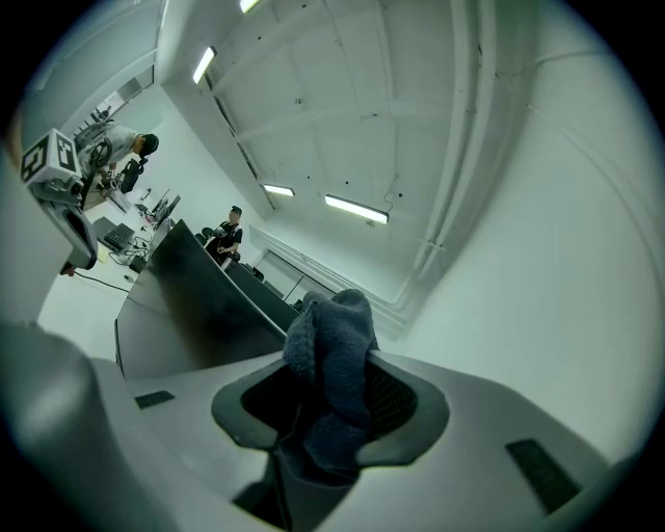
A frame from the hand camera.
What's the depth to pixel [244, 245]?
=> Around 515.6 centimeters
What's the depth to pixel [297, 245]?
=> Around 436.0 centimeters
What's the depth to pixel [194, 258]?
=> Around 21.4 centimeters
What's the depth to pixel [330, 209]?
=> Around 379.1 centimeters
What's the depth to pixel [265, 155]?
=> Around 346.9 centimeters
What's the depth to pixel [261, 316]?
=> Around 16.9 centimeters
